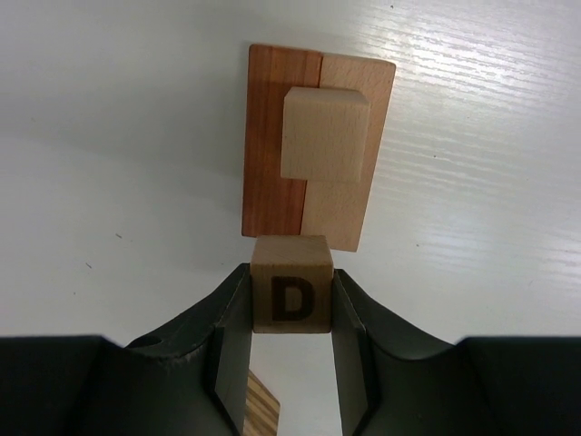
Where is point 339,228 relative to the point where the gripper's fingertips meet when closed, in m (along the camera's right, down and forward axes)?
(0.024, -0.019, 0.029)

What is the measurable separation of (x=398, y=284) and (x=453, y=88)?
0.354 ft

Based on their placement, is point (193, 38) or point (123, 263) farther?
point (123, 263)

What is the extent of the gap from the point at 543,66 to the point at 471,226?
7.8 centimetres

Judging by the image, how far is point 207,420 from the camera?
0.221ft

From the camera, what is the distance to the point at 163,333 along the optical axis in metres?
0.08

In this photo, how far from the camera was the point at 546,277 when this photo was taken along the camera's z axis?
19.7 cm

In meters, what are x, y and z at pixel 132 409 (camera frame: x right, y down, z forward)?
(-0.021, 0.023, 0.044)

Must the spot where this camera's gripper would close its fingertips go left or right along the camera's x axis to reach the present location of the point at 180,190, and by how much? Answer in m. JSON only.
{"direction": "left", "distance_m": 0.059}

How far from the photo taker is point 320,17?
14.8 centimetres

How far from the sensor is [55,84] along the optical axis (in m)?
0.17

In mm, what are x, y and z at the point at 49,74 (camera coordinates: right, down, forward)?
(-117, -70, 166)

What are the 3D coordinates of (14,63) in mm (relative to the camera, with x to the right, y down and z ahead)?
(-132, -74, 165)

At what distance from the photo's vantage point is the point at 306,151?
13.0 cm

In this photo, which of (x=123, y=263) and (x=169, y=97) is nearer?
(x=169, y=97)

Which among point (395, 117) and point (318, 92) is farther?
point (395, 117)

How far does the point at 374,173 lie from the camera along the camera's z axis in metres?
0.18

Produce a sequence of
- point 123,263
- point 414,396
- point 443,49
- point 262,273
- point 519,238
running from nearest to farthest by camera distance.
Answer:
point 414,396
point 262,273
point 443,49
point 519,238
point 123,263

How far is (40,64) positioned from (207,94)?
0.260 feet

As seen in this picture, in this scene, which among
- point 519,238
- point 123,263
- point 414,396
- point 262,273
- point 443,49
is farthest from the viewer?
point 123,263

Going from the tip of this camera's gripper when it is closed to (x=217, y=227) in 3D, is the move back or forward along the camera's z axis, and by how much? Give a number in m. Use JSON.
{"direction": "forward", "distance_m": 0.049}

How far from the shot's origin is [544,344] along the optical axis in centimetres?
3.3

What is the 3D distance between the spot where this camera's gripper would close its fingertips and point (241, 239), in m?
0.06

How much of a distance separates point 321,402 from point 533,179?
20.0cm

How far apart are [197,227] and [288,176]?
8.5 centimetres

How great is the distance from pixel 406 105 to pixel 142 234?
15.6 cm

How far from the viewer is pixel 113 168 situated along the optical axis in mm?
186
